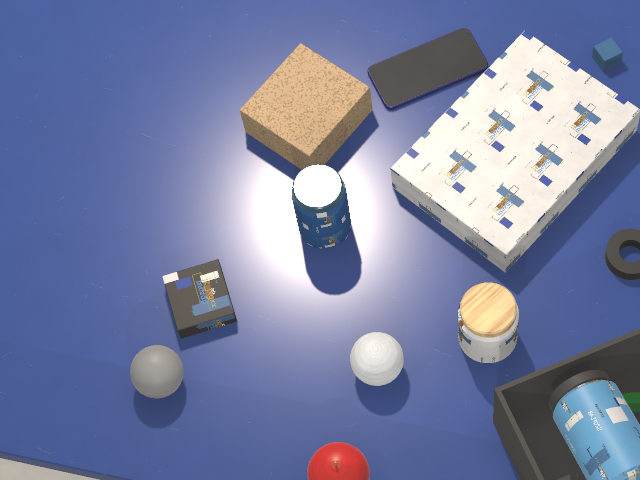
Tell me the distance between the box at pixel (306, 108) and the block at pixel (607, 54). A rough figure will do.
0.4 m.
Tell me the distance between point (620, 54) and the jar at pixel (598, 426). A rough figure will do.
0.6 m.
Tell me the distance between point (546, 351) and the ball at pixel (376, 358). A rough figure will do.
0.2 m.
